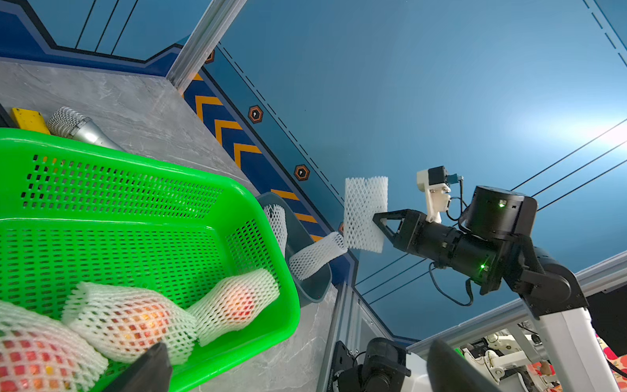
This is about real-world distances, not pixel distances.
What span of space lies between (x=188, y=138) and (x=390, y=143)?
0.48m

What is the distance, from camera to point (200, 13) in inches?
25.50

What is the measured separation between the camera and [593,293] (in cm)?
63.9

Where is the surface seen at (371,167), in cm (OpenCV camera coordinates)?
(14.8, -6.9, 70.0)

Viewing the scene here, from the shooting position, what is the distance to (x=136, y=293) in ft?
0.90

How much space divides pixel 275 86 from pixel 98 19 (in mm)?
367

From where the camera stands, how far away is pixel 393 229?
0.52m

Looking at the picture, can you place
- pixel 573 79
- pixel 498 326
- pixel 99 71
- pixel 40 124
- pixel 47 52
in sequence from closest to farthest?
pixel 40 124 < pixel 47 52 < pixel 99 71 < pixel 573 79 < pixel 498 326

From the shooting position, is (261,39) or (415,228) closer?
(415,228)

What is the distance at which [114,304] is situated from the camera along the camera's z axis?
246mm

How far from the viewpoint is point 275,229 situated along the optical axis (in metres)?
0.58

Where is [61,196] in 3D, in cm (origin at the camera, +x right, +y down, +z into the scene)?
(-29.6, 0.0, 29.7)

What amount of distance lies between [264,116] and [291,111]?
0.257 feet

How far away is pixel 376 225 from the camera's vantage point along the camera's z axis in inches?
20.27

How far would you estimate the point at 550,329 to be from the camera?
35.6cm

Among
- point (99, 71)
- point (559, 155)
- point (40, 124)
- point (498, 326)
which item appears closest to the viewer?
point (40, 124)

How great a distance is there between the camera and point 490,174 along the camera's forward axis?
0.64 meters

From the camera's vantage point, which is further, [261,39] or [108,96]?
[261,39]

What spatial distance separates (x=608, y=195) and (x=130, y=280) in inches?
36.27

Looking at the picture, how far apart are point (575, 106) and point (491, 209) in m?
0.40

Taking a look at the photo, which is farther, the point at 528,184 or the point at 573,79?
the point at 528,184

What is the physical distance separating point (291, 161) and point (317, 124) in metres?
0.12

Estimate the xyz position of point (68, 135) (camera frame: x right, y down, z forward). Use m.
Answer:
(-0.338, -0.078, 0.351)
